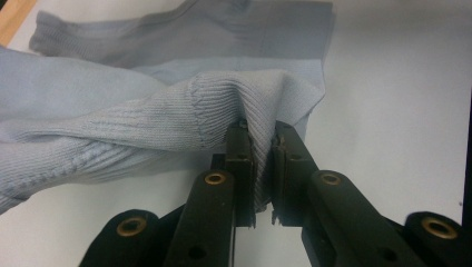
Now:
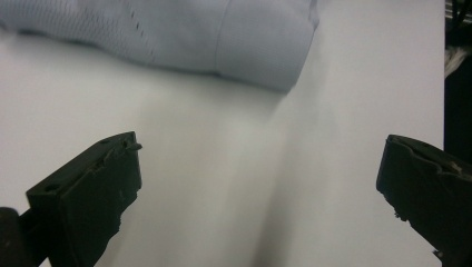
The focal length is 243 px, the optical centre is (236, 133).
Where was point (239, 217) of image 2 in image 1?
[265, 243]
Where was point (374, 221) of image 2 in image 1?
hidden
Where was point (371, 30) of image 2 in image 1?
[390, 57]
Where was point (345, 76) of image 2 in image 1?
[362, 108]
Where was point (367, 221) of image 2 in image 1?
hidden
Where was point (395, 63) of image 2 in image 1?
[416, 91]
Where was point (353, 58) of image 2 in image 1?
[371, 88]
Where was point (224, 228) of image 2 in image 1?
[252, 252]
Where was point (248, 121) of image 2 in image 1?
hidden
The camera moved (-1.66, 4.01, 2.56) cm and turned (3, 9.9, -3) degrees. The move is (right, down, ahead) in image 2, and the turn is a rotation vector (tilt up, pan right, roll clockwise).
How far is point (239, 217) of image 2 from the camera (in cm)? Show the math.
Same point in image 1: (265, 243)
Lens distortion: small
With the camera's turn undone = (265, 243) rotated by (-3, -9.9, 3) degrees = (217, 259)
Disparity in y = 259 - 217 = 42 px
Pixels from centre = 259 - 133 = 126 px
Depth = (focal length * move down - pixels from centre * move ahead) / disparity = (243 * 4.01 - 126 * 2.56) / 42 = (974.43 - 322.56) / 42 = 651.87 / 42 = 15.5 cm
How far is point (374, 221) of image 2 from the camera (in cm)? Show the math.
Same point in image 1: hidden, so can't triangulate
Estimated depth ~ 15.4 cm
